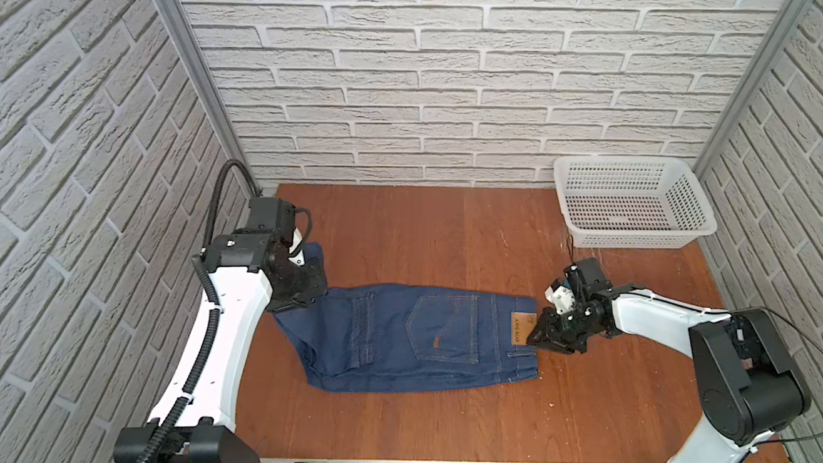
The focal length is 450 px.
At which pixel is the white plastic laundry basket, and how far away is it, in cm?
(609, 202), 123.0 cm
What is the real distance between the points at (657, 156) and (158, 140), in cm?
116.4
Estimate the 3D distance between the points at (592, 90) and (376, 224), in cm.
61.9
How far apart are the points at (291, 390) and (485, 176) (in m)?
0.72
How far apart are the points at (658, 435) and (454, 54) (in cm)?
86.7
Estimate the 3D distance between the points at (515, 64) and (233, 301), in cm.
78.0
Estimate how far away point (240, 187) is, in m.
1.22
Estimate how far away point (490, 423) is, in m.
0.86
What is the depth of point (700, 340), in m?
0.52
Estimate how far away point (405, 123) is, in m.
1.12
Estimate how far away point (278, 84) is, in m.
1.03
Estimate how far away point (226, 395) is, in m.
0.44
